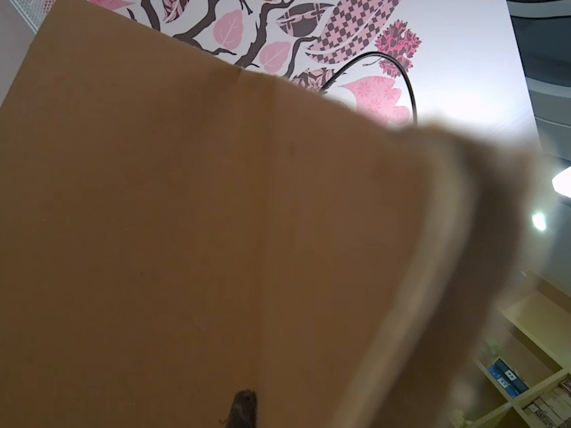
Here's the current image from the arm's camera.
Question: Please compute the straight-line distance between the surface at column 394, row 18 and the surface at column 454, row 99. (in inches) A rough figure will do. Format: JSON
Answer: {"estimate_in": 7}

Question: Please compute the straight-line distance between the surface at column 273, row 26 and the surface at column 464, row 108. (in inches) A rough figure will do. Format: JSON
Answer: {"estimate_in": 16}

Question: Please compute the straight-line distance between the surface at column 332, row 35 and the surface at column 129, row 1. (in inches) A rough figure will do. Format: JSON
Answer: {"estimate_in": 13}

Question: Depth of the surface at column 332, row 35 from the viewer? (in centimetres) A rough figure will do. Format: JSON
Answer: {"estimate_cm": 59}

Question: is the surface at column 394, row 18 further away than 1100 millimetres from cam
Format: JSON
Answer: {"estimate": false}

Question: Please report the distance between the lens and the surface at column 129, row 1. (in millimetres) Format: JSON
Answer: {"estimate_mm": 504}

